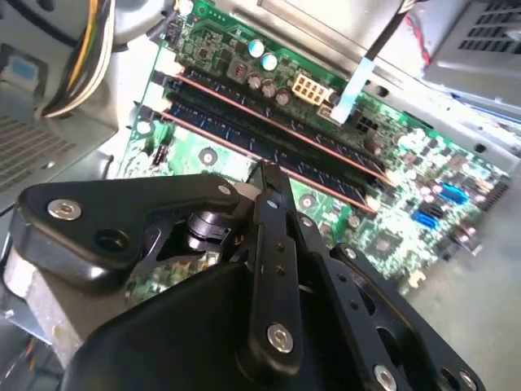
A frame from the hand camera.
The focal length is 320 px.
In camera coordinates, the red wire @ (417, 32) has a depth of 19.4 centimeters.
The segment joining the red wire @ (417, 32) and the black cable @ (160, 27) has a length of 15.1 centimeters.
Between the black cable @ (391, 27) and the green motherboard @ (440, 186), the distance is 10.9 centimeters.
